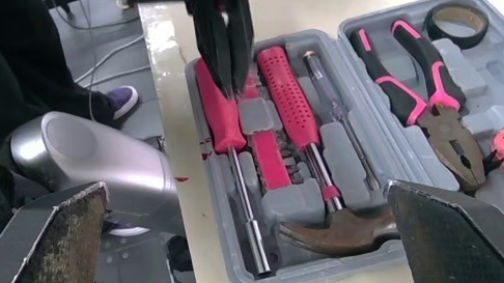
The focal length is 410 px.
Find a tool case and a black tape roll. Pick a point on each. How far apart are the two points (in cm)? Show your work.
Tool case: at (496, 74), depth ≈ 28.3 cm
Black tape roll: at (467, 15), depth ≈ 30.7 cm
Offset in the image plane ≈ 5.2 cm
Depth offset = 30.7 − 28.3 = 2.4 cm
Straight-line distance = √(offset in the image plane² + depth offset²) = √(5.2² + 2.4²) = 5.7 cm
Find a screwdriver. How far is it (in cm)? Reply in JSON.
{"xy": [330, 97], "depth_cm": 29.3}
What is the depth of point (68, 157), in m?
0.403
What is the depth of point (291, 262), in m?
0.241
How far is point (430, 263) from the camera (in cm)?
8.3
